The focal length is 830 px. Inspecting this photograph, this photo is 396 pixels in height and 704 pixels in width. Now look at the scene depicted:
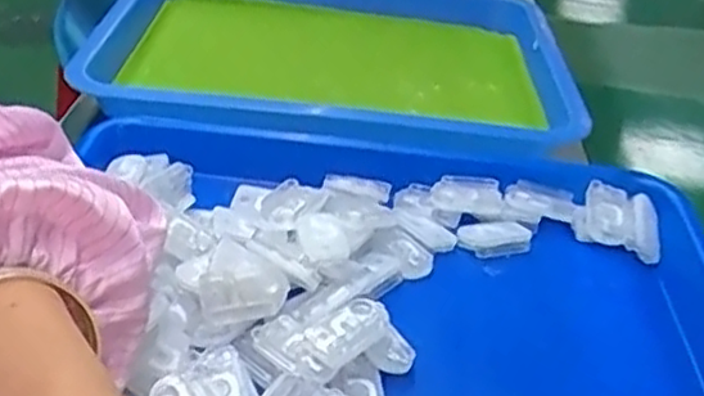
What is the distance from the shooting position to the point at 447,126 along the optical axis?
49.9cm

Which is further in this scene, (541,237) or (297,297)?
(541,237)

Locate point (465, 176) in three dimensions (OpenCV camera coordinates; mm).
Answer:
(63, -12, 465)

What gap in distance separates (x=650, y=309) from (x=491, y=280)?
0.08 meters

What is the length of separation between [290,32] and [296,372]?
423 millimetres

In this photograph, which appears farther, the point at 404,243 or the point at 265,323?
the point at 404,243

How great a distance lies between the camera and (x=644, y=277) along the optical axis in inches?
17.15

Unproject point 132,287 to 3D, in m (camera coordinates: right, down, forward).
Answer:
(-0.075, 0.031, 0.281)

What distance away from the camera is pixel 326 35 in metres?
0.70

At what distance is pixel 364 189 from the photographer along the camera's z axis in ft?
1.47

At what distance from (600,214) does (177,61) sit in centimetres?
39.6

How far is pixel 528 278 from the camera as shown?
43.1cm

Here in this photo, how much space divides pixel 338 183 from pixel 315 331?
128 millimetres

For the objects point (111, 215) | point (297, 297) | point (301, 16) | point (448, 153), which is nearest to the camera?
point (111, 215)

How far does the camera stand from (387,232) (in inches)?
16.68

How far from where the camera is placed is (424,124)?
498 millimetres

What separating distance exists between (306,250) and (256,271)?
0.03m

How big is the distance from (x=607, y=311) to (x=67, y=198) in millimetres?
267

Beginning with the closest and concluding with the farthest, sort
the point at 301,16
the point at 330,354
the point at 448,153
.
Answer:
the point at 330,354 < the point at 448,153 < the point at 301,16

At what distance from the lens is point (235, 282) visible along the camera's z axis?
0.35 m

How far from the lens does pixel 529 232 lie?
44.5cm

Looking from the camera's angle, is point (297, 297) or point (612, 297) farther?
point (612, 297)

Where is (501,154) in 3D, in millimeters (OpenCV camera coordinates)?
(86, -25, 481)
